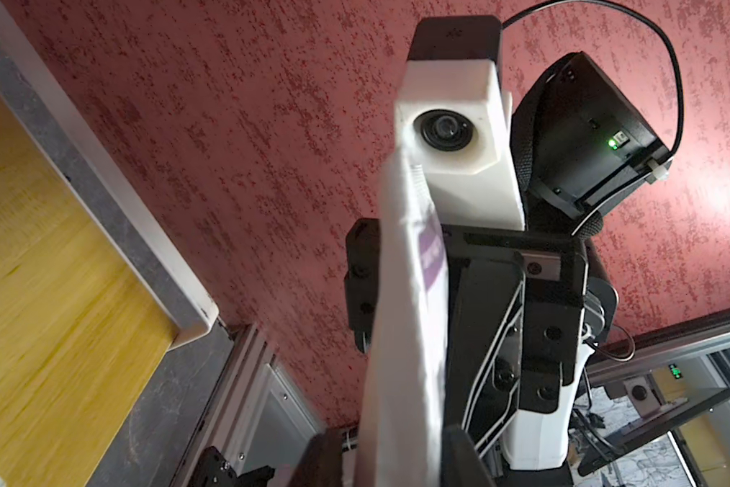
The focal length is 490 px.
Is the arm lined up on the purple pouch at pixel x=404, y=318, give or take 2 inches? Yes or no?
yes
